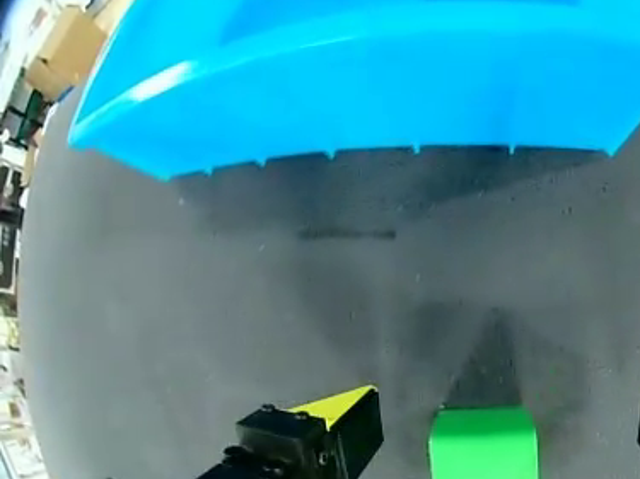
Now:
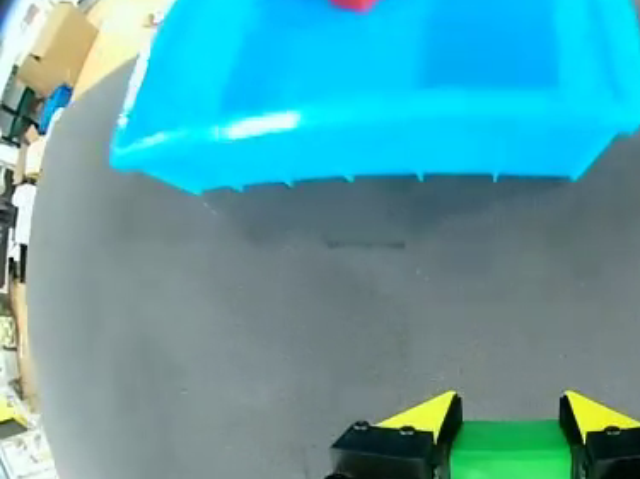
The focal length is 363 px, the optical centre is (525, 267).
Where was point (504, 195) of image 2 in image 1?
[522, 171]
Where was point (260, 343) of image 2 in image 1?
[228, 353]
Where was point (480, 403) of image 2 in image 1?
hidden
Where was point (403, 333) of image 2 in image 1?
[395, 344]
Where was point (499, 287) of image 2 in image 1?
[516, 286]
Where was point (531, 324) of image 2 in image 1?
[558, 333]
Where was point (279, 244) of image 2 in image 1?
[250, 234]
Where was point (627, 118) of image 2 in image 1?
out of view
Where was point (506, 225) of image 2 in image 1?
[525, 209]
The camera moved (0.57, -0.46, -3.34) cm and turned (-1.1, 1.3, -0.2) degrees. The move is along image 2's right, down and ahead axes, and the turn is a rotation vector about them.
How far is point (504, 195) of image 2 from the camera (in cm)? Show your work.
Match in image 1: (522, 171)
Lens distortion: small
Corrected for the turn = (522, 171) rotated by (1.1, -1.3, 0.2) degrees = (514, 163)
Shift in y = 163 - 195 = -32 px
Pixels from centre = 163 - 267 = -104 px
Depth = (focal length * move down - pixels from centre * move ahead) / shift = (363 * (-0.46) - (-104) * (-3.34)) / (-32) = (-166.98 - 347.36) / (-32) = -514.34 / (-32) = 16.1 cm
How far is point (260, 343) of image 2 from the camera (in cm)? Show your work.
Match in image 1: (228, 353)
Lens distortion: too large to triangulate
Depth by eye: about 13.8 cm
